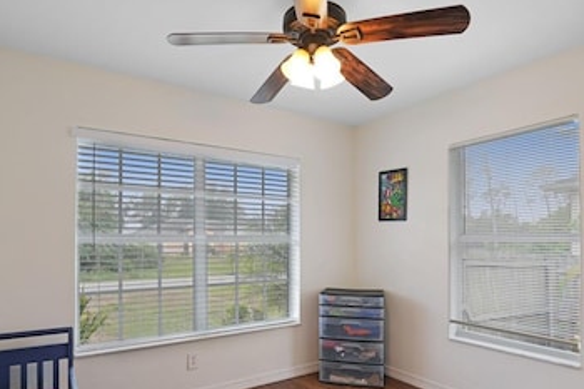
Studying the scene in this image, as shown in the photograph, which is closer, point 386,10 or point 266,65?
point 386,10

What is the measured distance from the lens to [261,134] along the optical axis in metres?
3.42

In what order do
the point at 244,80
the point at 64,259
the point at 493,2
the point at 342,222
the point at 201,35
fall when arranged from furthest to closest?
the point at 342,222, the point at 244,80, the point at 64,259, the point at 493,2, the point at 201,35

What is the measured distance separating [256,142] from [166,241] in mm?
1121

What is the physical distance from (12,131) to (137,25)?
3.38ft

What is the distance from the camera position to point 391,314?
3423 mm

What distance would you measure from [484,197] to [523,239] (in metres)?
0.43

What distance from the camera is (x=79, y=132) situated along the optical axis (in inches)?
104

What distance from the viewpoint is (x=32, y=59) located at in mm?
2558

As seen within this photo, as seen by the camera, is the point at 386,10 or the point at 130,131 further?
the point at 130,131

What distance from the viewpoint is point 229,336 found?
10.1 ft

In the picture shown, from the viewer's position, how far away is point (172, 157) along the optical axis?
3030mm

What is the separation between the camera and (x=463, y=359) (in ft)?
9.29

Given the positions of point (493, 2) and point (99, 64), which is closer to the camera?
point (493, 2)

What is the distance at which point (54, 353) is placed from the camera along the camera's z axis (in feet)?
7.24

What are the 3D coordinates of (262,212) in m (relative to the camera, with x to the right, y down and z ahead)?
(-0.26, 0.19, 3.44)

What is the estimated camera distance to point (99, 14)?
2.15m

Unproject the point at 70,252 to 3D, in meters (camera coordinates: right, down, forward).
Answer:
(-1.46, 0.40, 2.51)

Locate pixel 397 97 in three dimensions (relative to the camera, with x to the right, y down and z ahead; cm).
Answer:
(87, -76, 329)

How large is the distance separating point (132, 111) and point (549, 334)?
3226 mm

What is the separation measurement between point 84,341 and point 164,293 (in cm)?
62

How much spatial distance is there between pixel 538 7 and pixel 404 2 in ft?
2.26

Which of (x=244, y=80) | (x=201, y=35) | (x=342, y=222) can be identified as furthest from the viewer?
(x=342, y=222)
